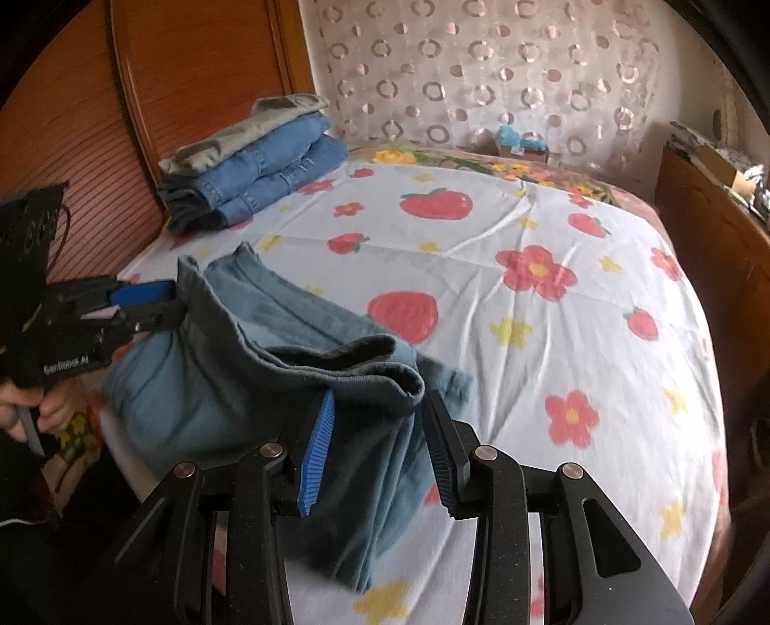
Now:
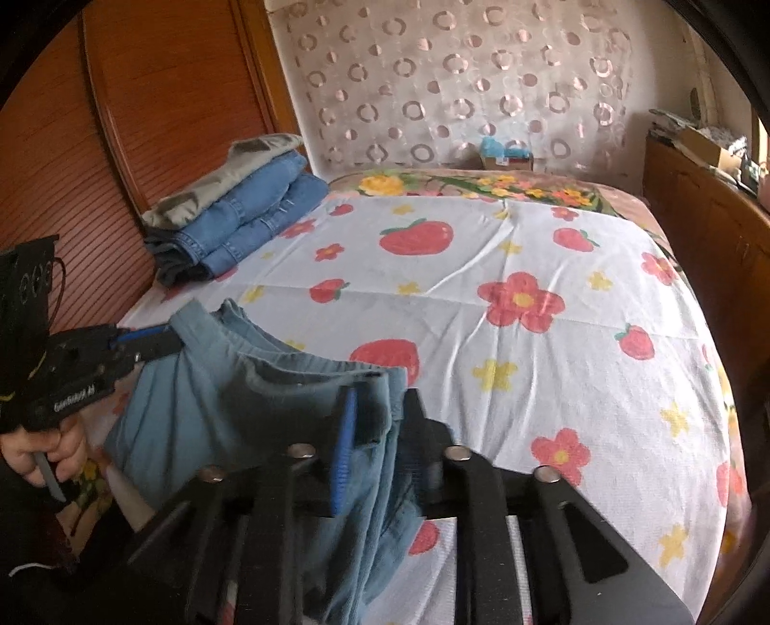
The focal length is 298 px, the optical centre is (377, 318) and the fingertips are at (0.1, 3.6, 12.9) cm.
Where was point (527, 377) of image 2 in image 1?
[541, 338]
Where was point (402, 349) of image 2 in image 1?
[422, 301]
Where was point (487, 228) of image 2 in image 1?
[506, 203]
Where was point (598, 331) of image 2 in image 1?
[608, 307]
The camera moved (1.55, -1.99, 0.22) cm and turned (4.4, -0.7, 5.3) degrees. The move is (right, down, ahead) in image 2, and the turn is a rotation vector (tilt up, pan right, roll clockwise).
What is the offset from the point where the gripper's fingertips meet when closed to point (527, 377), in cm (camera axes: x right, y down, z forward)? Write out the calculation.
Match in image 1: (541, 338)
Lens distortion: too large to triangulate
Estimated depth ≈ 15.9 cm
Right of the camera ≈ 9.0 cm
Down from the camera ≈ 3.5 cm
Offset = (right, down, depth) - fingertips = (9.0, 3.5, 15.9) - (0.1, 3.6, 12.9) = (8.9, -0.1, 3.0) cm
If I closed now, would that point be between the fingertips? no
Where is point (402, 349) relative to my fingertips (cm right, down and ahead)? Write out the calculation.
Match in image 1: (422, 301)
Lens distortion: small
Without the rotation = (422, 301) rotated by (-4.4, 0.7, -5.3) degrees = (425, 320)
Shift in y = 320 - 349 = -29 px
Pixels from centre = 320 - 318 = 2 px
Depth = (focal length × move down - pixels from centre × move ahead) / shift = (298 × (-1.99) - 2 × 0.22) / (-29) = (-593.02 - 0.44) / (-29) = -593.46 / (-29) = 20.5 cm
Right of the camera = (x - centre x) × depth / focal length = (402 - 377) × 20.5 / 298 = 1.7 cm
Down from the camera = (y - centre y) × depth / focal length = (349 - 318) × 20.5 / 298 = 2.1 cm
Offset = (right, down, depth) - fingertips = (1.7, 2.1, 20.5) - (0.1, 3.6, 12.9) = (1.6, -1.5, 7.6) cm
If I closed now, would that point be between the fingertips? no
